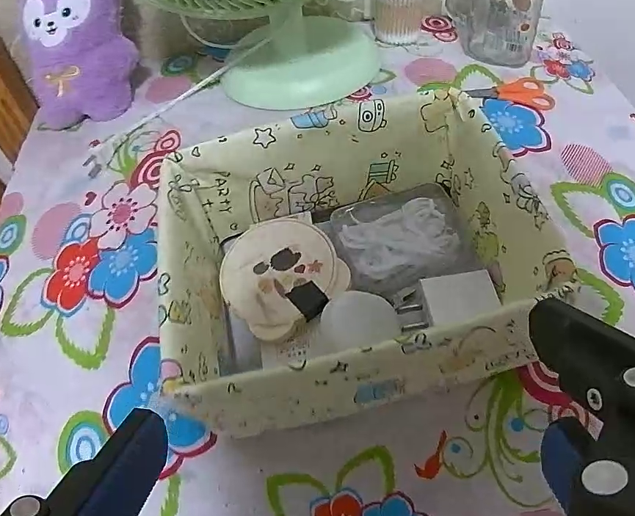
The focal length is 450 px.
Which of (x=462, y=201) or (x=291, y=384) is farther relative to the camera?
(x=462, y=201)

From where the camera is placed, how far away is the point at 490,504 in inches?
8.61

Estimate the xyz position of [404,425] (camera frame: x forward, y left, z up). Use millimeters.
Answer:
(253, -51, -100)

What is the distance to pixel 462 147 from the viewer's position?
0.275 meters

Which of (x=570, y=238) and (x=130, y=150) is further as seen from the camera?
(x=130, y=150)

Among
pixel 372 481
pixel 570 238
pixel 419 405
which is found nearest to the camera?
pixel 372 481

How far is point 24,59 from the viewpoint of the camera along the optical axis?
1.512 feet

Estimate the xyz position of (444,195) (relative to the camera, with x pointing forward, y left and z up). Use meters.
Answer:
(0.304, -0.088, 0.044)

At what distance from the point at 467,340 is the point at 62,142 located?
0.484 metres

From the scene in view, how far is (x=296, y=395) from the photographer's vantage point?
0.196 meters

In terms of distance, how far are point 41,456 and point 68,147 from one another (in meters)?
0.334

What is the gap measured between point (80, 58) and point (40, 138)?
0.130 meters

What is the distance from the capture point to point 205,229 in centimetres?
29.0

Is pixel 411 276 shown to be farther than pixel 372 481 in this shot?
Yes

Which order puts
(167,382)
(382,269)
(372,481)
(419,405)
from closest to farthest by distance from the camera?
(167,382) < (372,481) < (419,405) < (382,269)

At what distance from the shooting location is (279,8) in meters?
0.332

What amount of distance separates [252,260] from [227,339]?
0.051 m

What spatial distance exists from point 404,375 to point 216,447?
0.436ft

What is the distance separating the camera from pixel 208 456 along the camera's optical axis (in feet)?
0.834

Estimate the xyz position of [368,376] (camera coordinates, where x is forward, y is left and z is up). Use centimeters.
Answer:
(19.3, -2.2, -5.2)

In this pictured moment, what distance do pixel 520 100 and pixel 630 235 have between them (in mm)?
182

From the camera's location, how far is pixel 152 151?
0.416 meters

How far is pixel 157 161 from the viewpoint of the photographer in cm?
40.7
